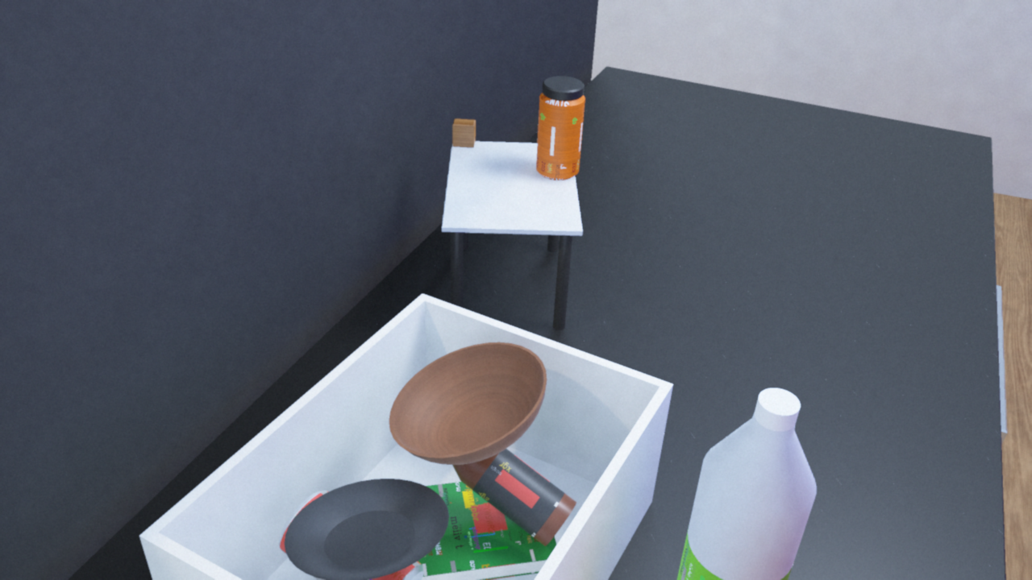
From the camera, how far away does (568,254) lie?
45.64 inches

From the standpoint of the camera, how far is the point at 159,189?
89.3cm

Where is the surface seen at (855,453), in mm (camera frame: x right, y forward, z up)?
(405, 1048, -195)

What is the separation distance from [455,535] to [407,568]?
0.127 m

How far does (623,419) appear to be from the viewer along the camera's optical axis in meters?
0.919

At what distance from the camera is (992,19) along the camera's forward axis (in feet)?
10.787

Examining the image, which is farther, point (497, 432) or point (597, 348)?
point (597, 348)

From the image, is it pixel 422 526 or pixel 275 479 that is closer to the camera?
pixel 422 526

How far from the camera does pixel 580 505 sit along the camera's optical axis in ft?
3.150

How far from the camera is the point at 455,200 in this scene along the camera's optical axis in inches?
46.03

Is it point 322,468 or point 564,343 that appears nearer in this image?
point 322,468

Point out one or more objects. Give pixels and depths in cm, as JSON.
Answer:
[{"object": "plate", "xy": [366, 529], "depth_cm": 77.0}, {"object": "block", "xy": [463, 133], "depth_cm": 129.2}]

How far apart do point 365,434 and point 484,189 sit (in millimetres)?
401

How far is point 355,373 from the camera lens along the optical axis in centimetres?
89.6

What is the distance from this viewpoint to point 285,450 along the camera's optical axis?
825 mm

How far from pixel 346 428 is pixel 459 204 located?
0.373 m

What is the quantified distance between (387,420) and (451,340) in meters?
0.115

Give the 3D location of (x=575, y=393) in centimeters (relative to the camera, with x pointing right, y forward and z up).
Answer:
(6.3, 93.6, -11.0)
